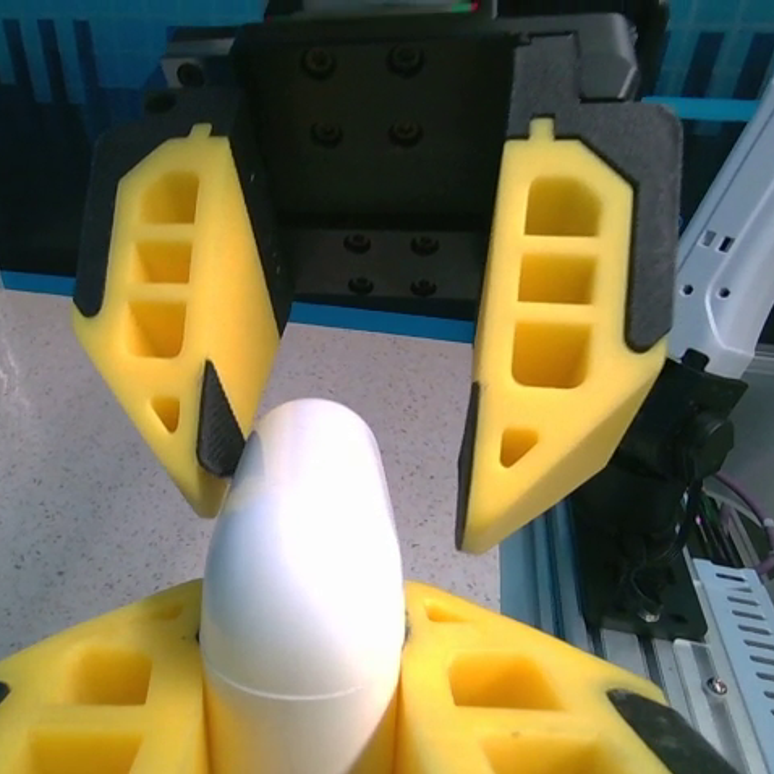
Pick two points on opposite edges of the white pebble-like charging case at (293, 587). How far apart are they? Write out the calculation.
Real size ≈ 2.0 cm
Endpoints: (203, 587), (402, 587)
Apparent size = 402 − 203 = 199 px
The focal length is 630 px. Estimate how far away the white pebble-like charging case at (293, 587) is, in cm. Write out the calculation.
Distance = focal length × real size ÷ apparent size = 630 × 2.0 ÷ 199 = 6.3 cm
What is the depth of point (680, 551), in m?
0.422
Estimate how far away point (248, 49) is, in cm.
11.6
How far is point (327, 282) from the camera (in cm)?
16.3
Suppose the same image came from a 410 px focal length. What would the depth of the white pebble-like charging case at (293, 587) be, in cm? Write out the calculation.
Distance = focal length × real size ÷ apparent size = 410 × 2.0 ÷ 199 = 4.1 cm
